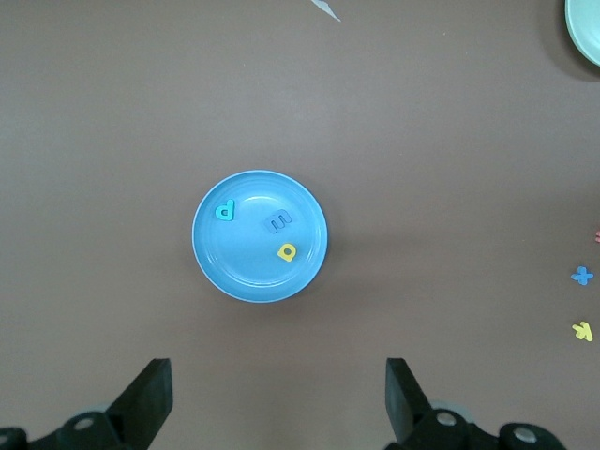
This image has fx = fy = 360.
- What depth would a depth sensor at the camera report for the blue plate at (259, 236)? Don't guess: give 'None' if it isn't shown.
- 55.1 centimeters
